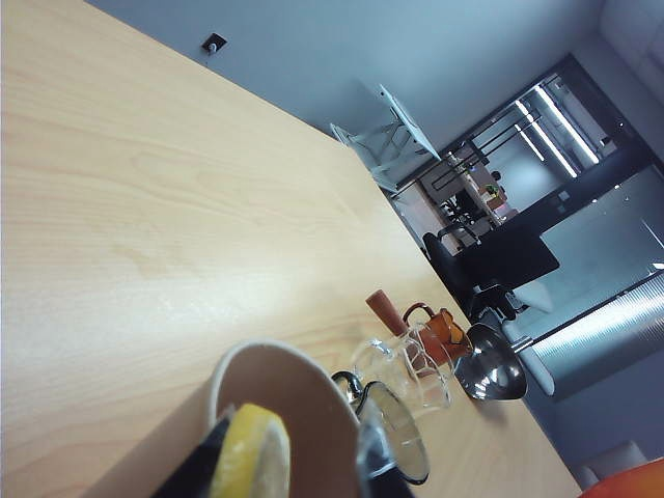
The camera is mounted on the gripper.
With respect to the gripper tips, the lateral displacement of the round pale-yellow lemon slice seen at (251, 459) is 0.7 cm to the left.
